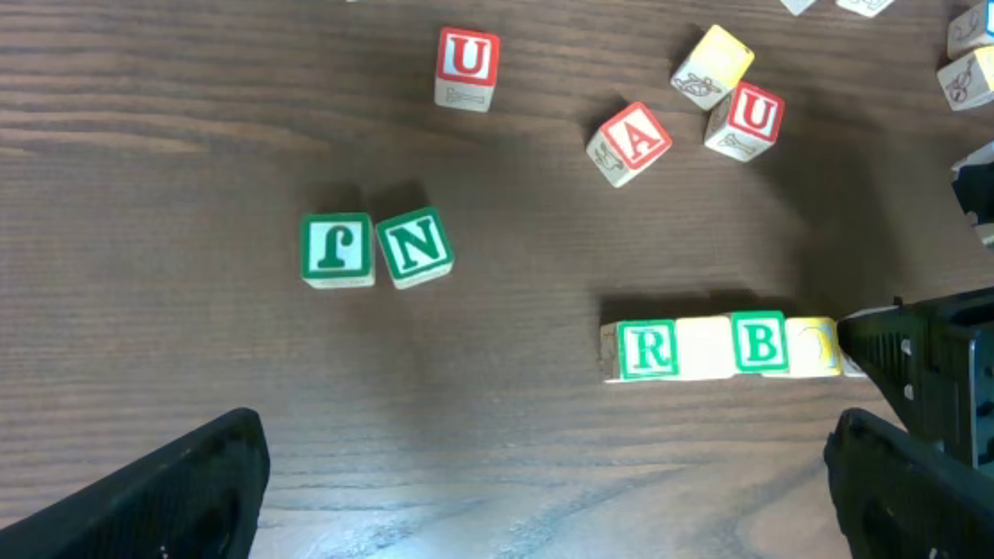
> Quick one: lateral offset from the jaws to the yellow block at pixel (723, 56) (cm)?
right by 10.0 centimeters
> How much higher or lower than the tool line is the yellow block at pixel (723, 56), as seen by the wrist camera (cm)?
up by 2.1 centimeters
> What's the approach-axis offset to the green cube at pixel (336, 247) from the fingertips (cm)?
about 16.2 centimeters
> For alignment with the green cube at pixel (336, 247), would you move the gripper left or right?
left
